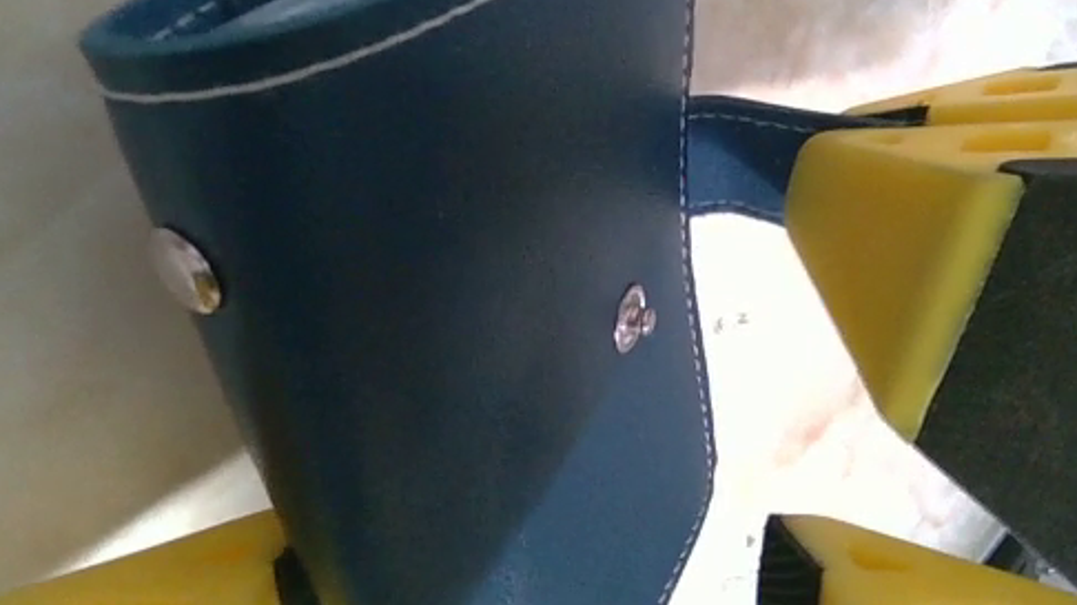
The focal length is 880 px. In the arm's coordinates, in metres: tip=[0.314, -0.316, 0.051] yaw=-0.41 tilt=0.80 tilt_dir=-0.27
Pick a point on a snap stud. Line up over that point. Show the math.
Snap stud: at (630, 322)
Where the gripper would land: (538, 545)
Gap right in the picture: about 0.022 m
Gap up in the picture: about 0.018 m
Picture right, in the arm's axes = (cos(yaw), sin(yaw)) = (cos(-0.41), sin(-0.41)) = (0.917, -0.399)
Picture up, in the arm's axes = (-sin(yaw), cos(yaw)) = (0.399, 0.917)
Move = gap right * picture right + gap up * picture up = 0.022 * (0.917, -0.399) + 0.018 * (0.399, 0.917) = (0.027, 0.008) m
Target = tip + move = (0.314, -0.316) + (0.027, 0.008) = (0.341, -0.308) m
Distance to move = sqrt(0.027^2 + 0.008^2) = 0.028 m
Lined up before the move (within 0.02 m)? 0.028 >= 0.02, so no
